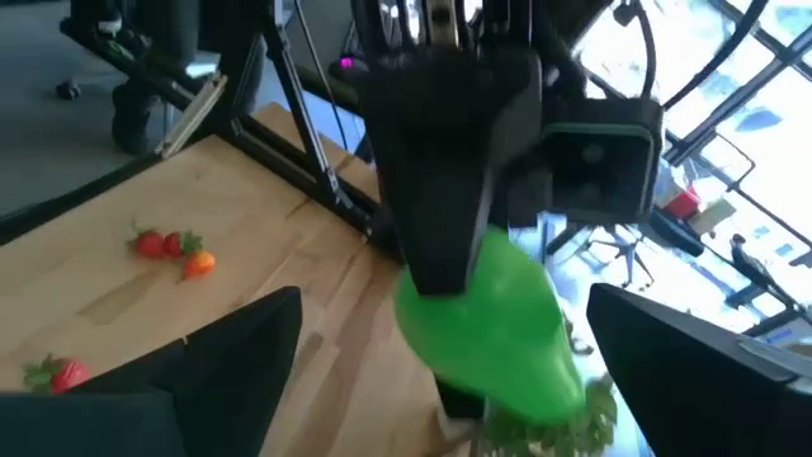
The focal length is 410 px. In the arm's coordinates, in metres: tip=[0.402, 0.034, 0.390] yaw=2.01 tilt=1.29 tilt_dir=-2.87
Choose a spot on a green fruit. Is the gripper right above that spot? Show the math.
Green fruit: at (499, 326)
Going straight down, the gripper lands at: (453, 297)
Gap right in the picture ≈ 0.008 m
Gap up in the picture ≈ -0.011 m
Picture right, in the arm's axes = (cos(yaw), sin(yaw)) = (cos(2.01), sin(2.01)) = (-0.425, 0.905)
Picture up, in the arm's axes = (-sin(yaw), cos(yaw)) = (-0.905, -0.425)
Move = gap right × picture right + gap up × picture up = 0.008 × (-0.425, 0.905) + (-0.011) × (-0.905, -0.425) = (0.007, 0.012) m
New position = tip + move = (0.402, 0.034) + (0.007, 0.012) = (0.409, 0.046) m
Distance to move = √(0.007² + 0.012²) = 0.014 m
Lined up (within 0.02 m)? 0.014 < 0.02, so yes
